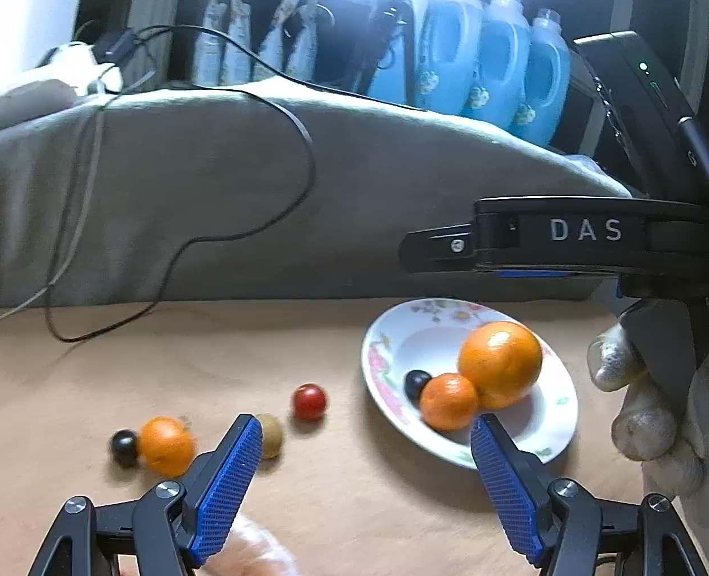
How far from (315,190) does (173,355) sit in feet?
0.573

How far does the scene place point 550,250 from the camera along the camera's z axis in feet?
0.266

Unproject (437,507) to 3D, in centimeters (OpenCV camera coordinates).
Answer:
(5.0, 13.2, 17.5)

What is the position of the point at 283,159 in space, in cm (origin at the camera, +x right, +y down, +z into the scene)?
(-5.6, -10.2, 25.7)

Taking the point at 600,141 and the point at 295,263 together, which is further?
the point at 600,141

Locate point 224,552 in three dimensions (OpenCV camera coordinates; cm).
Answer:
(-6.5, 12.6, 12.4)

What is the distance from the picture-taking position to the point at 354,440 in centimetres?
21.4

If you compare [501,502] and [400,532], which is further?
[400,532]

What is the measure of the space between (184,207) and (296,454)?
0.686ft

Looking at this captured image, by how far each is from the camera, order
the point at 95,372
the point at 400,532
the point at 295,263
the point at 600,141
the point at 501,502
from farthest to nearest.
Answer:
1. the point at 600,141
2. the point at 295,263
3. the point at 95,372
4. the point at 400,532
5. the point at 501,502

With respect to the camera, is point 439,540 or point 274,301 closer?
point 439,540

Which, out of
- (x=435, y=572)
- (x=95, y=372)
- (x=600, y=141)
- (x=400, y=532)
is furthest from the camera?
(x=600, y=141)

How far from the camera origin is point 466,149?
28.2 centimetres

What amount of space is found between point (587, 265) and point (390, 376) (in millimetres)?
188

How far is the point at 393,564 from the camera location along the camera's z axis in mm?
142

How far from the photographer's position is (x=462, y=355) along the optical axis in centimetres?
24.0

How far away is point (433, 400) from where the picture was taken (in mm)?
215

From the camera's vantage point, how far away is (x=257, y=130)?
238 mm

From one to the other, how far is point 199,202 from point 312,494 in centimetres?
23.1

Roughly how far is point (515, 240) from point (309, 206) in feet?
0.729

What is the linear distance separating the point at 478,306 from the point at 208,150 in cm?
27.2

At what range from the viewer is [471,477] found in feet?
0.641

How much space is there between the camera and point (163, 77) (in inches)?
28.39
